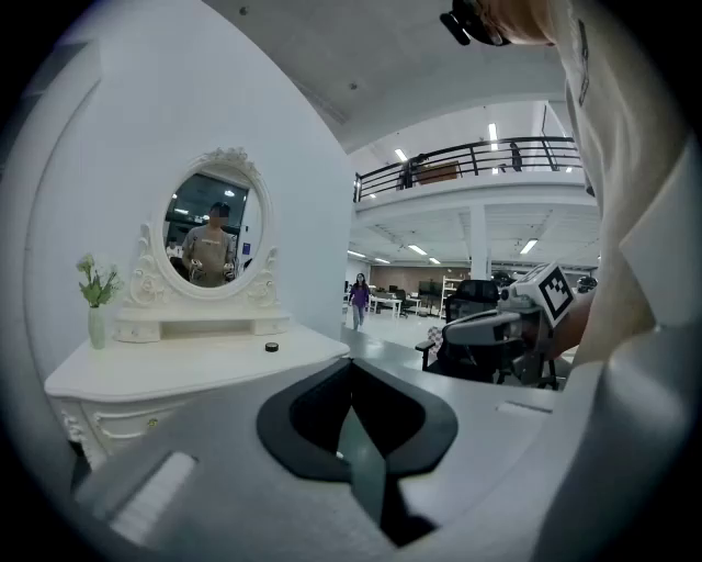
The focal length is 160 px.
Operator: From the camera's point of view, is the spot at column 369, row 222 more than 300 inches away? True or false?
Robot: false
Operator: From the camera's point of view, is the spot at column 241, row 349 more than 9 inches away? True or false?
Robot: true
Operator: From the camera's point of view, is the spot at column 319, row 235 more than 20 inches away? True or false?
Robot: true
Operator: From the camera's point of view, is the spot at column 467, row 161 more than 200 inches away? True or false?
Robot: false
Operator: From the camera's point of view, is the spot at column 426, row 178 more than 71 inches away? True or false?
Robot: true
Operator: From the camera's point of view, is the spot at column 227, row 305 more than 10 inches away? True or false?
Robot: true
